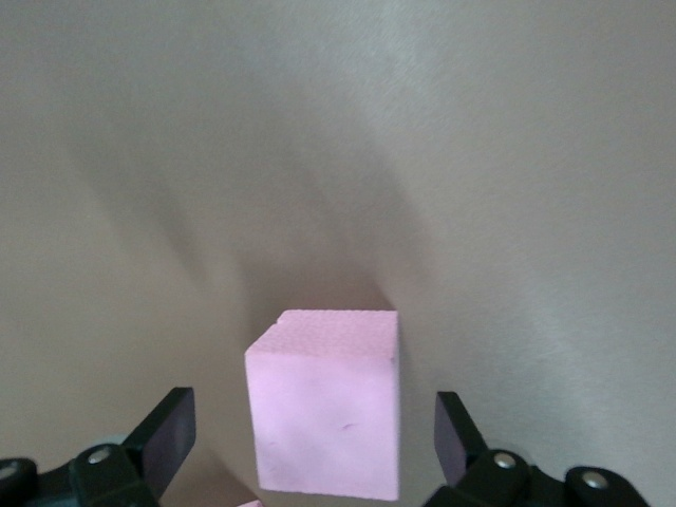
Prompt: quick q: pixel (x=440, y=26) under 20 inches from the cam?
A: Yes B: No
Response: A

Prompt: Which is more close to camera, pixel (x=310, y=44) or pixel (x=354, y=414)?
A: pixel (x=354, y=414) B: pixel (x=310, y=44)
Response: A

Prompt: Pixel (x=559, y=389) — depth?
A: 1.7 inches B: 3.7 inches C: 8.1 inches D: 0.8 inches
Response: C

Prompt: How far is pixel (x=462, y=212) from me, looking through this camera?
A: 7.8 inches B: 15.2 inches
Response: A

